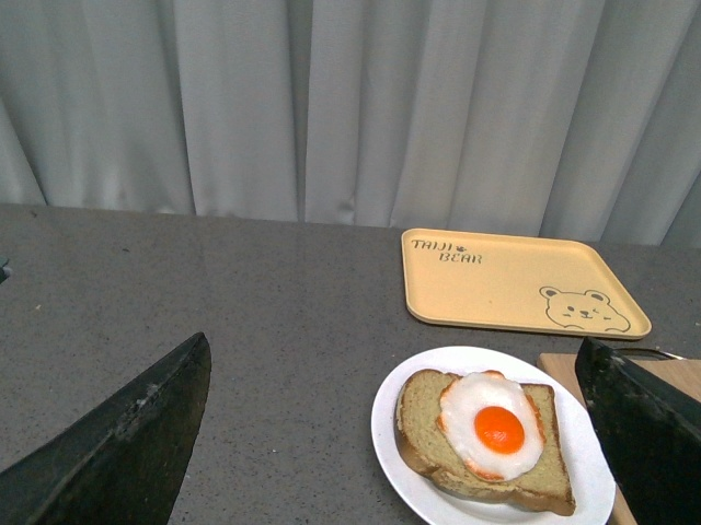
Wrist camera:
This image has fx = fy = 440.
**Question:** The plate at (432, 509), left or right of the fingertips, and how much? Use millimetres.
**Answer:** right by 52 mm

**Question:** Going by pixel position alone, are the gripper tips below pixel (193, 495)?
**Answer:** no

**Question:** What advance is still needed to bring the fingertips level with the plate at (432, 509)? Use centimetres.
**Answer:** 11.3 cm

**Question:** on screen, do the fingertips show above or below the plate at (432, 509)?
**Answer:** above

